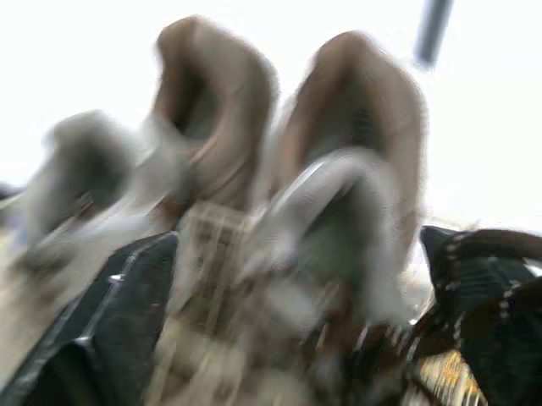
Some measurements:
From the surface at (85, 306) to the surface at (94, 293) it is 0.3 cm.
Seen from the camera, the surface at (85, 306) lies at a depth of 6.3 cm.
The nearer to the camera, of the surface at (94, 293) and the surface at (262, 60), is the surface at (94, 293).
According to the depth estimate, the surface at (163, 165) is 17.5 cm from the camera.
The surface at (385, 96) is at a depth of 16.6 cm.
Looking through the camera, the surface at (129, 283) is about 7.0 cm away.
